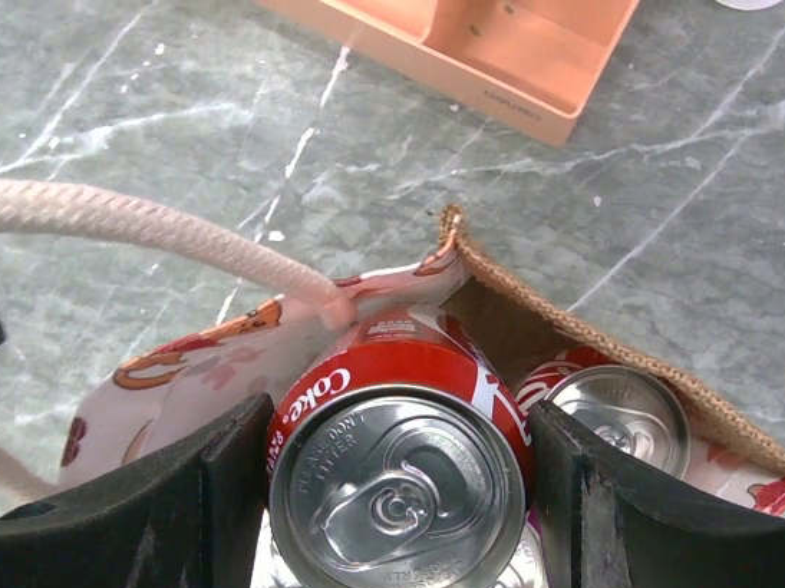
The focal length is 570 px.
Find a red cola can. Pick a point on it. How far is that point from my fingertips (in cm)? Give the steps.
Where the fingertips would meet: at (415, 404), depth ≈ 14.9 cm
Red cola can: at (398, 448), depth ≈ 11.6 cm
Forward = object depth − fingertip depth = 11.6 − 14.9 = -3.3 cm
Right of the fingertips ≈ -0.3 cm
Down from the fingertips ≈ 0.5 cm
Straight-line distance = √(forward² + right² + down²) = √((-3.3)² + (-0.3)² + 0.5²) = 3.4 cm
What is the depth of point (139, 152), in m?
0.322
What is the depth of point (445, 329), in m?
0.153
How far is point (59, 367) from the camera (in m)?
0.326
